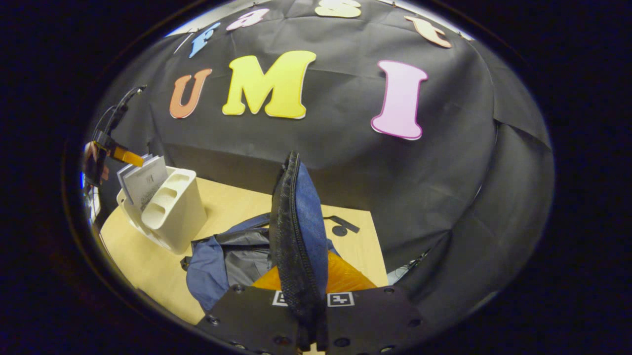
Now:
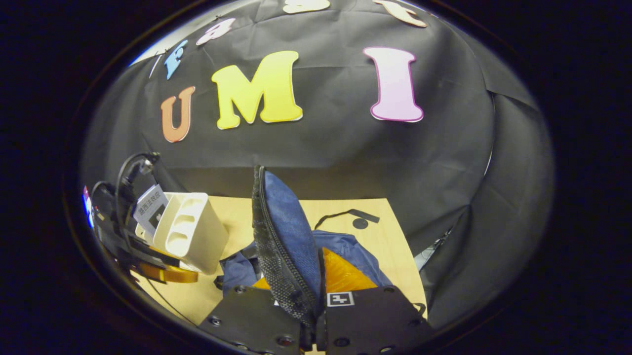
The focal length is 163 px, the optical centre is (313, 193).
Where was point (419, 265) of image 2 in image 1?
[391, 281]
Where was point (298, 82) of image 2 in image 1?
[308, 82]
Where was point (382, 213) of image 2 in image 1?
[363, 224]
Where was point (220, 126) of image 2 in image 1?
[224, 111]
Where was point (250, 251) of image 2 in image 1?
[224, 237]
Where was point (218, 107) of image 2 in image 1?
[228, 93]
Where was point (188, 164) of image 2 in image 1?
[185, 143]
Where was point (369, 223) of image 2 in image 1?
[348, 232]
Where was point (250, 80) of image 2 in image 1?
[264, 72]
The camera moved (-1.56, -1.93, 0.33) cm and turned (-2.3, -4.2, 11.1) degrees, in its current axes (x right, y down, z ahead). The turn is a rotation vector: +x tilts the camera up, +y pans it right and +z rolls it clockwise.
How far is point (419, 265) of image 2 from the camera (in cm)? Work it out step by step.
Match in image 1: (391, 281)
Lens distortion: too large to triangulate
Depth ≈ 91.8 cm
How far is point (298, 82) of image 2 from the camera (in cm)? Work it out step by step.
Match in image 1: (308, 82)
Lens distortion: too large to triangulate
Depth ≈ 40.4 cm
